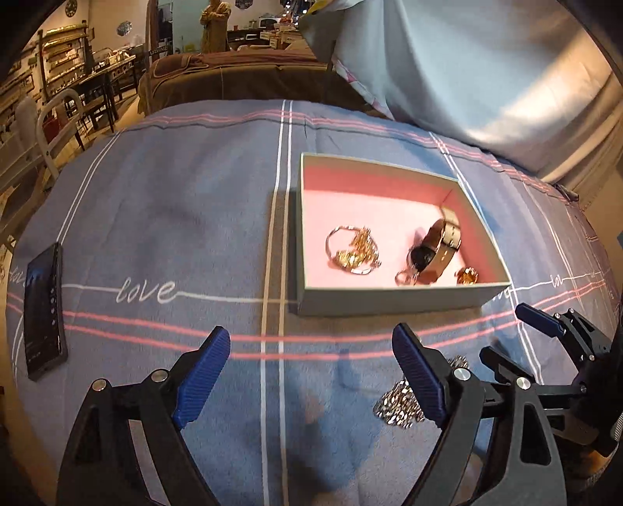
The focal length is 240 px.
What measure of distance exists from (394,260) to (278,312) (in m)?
0.122

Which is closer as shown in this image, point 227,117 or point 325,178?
point 325,178

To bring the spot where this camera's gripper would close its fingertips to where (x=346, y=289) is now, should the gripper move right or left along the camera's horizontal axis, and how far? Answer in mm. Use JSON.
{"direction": "right", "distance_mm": 22}

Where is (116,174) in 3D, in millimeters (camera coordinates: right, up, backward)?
(-269, 121, -231)

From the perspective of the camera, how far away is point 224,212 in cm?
22.6

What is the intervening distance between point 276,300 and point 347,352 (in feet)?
0.226

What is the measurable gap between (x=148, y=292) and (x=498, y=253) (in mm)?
328

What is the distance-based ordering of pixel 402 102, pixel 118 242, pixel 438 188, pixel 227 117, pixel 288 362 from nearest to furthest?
pixel 288 362 → pixel 118 242 → pixel 438 188 → pixel 227 117 → pixel 402 102

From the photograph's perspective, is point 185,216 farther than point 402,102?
No

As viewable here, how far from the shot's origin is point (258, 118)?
1.051 feet

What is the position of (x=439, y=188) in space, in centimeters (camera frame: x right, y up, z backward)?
(16.0, 9.1, -25.9)

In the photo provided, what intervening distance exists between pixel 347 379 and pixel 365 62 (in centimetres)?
56.8

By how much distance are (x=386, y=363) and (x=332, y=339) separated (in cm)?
4.8

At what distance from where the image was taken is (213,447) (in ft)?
0.378

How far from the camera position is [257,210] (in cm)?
23.4

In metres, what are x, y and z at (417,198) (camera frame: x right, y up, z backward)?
(0.133, 0.080, -0.274)

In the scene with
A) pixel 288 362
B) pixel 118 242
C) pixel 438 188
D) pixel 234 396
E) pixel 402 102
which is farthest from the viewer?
pixel 402 102

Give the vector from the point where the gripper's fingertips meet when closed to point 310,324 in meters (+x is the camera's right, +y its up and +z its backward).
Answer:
(-0.001, -0.014, -0.050)

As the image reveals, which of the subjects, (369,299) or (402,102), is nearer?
(369,299)

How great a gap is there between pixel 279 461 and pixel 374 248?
0.200 m

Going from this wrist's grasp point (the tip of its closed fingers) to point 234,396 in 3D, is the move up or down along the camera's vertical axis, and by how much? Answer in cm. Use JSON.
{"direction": "down", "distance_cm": 5.9}

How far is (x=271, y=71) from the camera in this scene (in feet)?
2.526

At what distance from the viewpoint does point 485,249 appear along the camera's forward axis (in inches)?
8.05

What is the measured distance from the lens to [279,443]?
0.415 ft

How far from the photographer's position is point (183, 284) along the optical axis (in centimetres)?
17.8

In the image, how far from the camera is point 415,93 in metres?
0.405

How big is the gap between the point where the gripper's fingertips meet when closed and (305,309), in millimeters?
40
